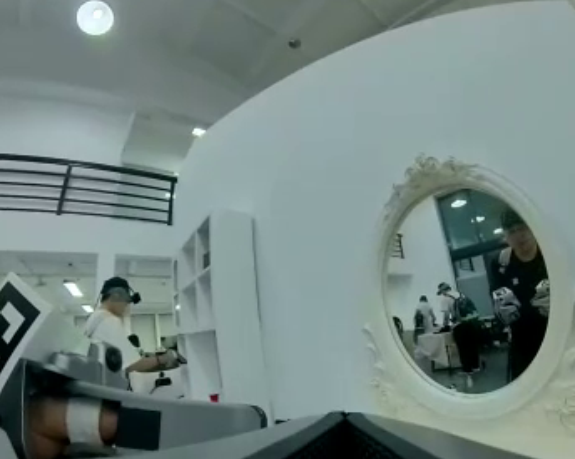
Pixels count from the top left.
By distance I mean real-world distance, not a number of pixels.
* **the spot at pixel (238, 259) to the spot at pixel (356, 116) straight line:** 91.8 centimeters
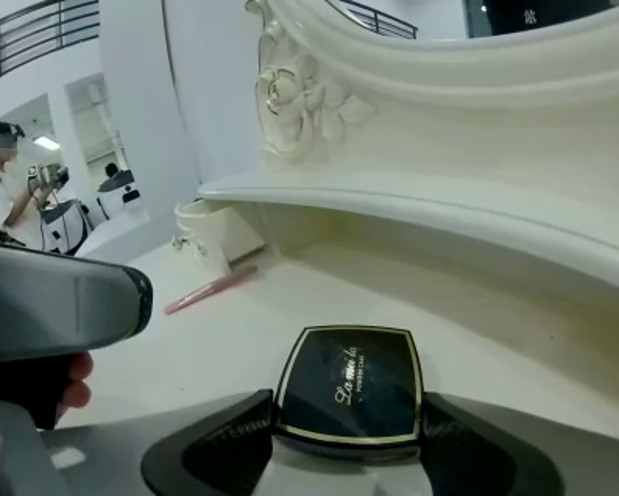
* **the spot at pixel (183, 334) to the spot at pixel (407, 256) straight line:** 22.3 centimeters
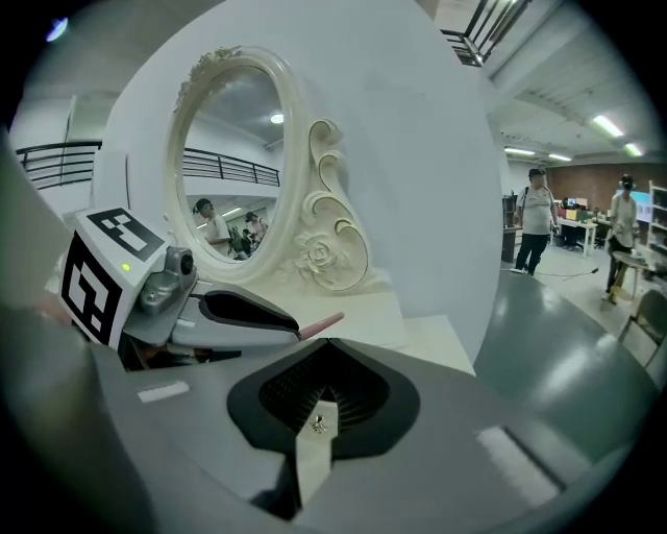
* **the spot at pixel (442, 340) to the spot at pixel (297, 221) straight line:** 36.1 centimeters
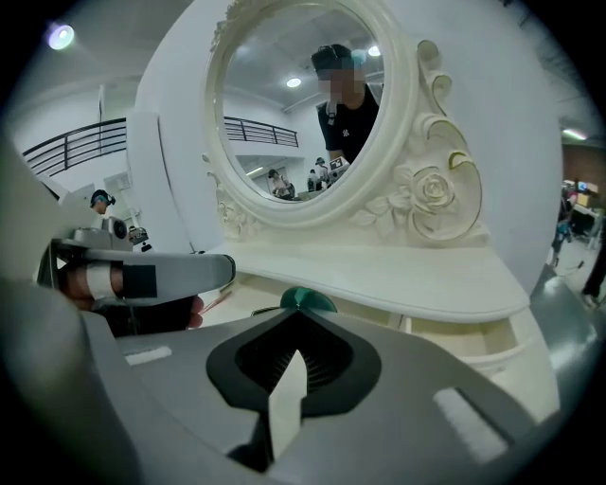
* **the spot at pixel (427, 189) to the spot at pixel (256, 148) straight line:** 505.2 centimeters
